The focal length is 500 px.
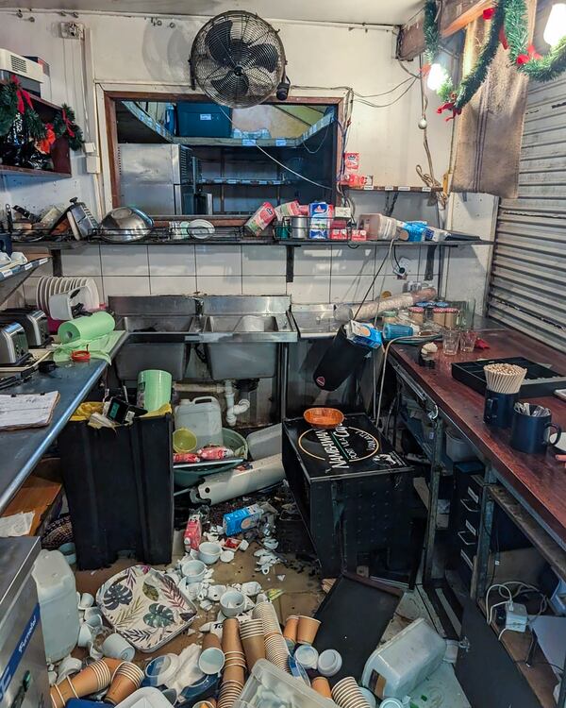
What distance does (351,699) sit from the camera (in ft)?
4.81

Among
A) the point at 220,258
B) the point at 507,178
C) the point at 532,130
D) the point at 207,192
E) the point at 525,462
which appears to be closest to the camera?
the point at 525,462

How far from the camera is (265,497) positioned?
8.80 feet

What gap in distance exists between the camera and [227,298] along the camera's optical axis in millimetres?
3111

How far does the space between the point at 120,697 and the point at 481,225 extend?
301 centimetres

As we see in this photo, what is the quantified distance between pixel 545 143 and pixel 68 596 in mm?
2898

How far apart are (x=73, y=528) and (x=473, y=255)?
273 cm

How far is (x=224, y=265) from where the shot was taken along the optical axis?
10.2 feet

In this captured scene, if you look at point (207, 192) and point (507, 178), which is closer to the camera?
point (507, 178)

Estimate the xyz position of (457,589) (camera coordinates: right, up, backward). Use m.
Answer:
(0.66, -0.89, -1.89)

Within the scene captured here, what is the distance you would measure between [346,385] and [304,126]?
326cm

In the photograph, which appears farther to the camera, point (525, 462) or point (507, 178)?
point (507, 178)

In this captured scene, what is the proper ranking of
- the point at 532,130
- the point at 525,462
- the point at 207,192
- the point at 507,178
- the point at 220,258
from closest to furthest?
the point at 525,462 < the point at 507,178 < the point at 532,130 < the point at 220,258 < the point at 207,192

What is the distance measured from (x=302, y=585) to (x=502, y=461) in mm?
1090

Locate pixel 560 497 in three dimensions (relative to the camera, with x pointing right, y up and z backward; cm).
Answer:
(69, -36, -124)

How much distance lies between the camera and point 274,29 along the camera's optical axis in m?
2.70

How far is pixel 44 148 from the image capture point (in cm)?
269

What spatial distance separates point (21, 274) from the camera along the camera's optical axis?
87.7 inches

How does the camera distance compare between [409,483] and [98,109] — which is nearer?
[409,483]

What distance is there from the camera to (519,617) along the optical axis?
140 cm

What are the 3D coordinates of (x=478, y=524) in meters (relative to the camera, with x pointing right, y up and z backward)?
(0.64, -0.56, -1.65)

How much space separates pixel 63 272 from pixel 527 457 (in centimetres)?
270

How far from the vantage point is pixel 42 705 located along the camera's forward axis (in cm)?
128
